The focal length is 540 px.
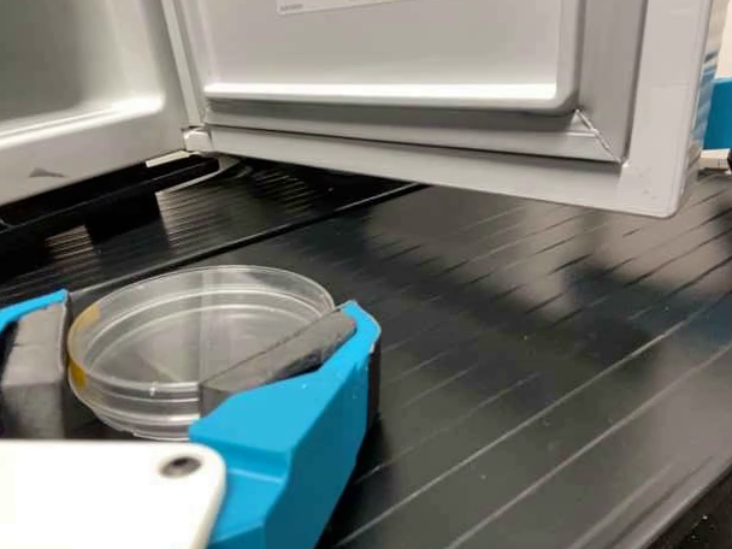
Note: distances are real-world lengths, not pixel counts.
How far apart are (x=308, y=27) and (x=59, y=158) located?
0.579ft

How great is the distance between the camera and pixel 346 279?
26.3cm

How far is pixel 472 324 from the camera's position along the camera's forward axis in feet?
0.714

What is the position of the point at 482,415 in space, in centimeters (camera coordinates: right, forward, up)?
(3.6, 16.9, -4.4)

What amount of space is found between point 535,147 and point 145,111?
281 millimetres

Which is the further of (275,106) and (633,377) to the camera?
(275,106)

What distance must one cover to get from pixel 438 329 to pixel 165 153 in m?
0.276

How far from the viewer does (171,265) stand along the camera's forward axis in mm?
299

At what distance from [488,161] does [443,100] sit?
0.107 ft

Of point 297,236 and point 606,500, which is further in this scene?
point 297,236

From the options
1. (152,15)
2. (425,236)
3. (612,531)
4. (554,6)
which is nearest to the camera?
(612,531)

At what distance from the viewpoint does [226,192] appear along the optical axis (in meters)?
0.408

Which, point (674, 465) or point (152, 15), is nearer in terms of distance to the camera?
point (674, 465)

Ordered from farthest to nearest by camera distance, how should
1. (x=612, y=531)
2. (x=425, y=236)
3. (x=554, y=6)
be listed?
1. (x=425, y=236)
2. (x=554, y=6)
3. (x=612, y=531)

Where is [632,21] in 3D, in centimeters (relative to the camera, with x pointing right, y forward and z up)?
(8.8, 18.0, 8.3)

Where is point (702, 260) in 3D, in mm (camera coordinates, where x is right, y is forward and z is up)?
(152, 248, 6)

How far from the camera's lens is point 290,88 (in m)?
0.301

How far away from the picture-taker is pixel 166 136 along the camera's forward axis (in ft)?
1.294

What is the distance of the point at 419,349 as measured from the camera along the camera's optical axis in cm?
20.4

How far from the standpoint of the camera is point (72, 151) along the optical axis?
337mm

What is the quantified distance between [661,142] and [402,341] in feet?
0.376

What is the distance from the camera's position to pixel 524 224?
30.3 centimetres

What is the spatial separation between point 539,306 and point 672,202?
0.201 ft
